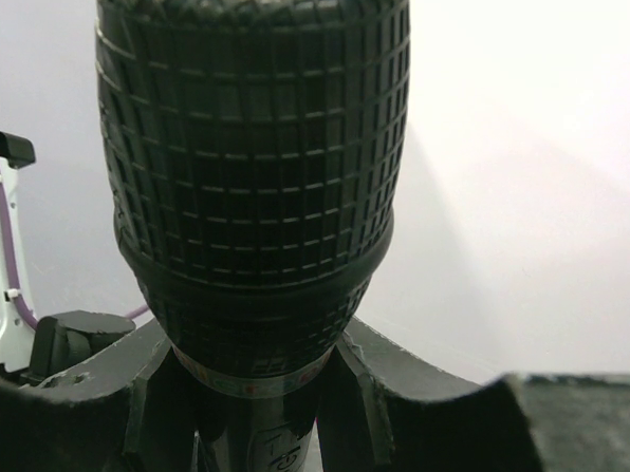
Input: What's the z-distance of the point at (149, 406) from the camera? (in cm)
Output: approx. 7.0 centimetres
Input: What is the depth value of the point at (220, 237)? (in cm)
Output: approx. 5.9 centimetres
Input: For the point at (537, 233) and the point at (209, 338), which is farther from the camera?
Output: the point at (537, 233)
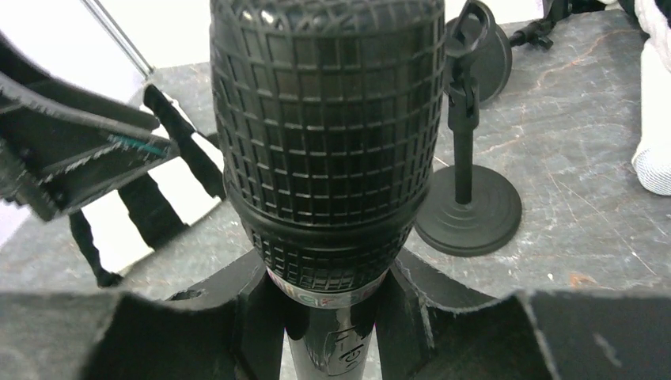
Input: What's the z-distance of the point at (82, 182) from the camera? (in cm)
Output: approx. 20.7 centimetres
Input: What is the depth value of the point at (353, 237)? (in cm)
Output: approx. 6.9 centimetres
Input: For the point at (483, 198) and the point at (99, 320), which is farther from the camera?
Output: the point at (483, 198)
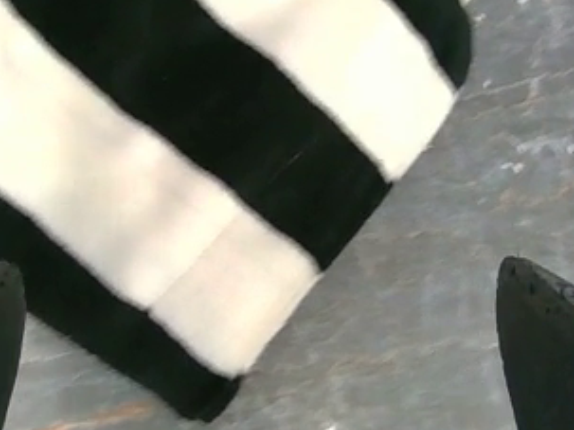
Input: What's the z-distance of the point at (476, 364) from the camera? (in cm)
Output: approx. 38.1 centimetres
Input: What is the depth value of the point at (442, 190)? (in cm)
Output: approx. 38.4 centimetres
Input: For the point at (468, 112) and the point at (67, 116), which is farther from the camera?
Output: the point at (468, 112)
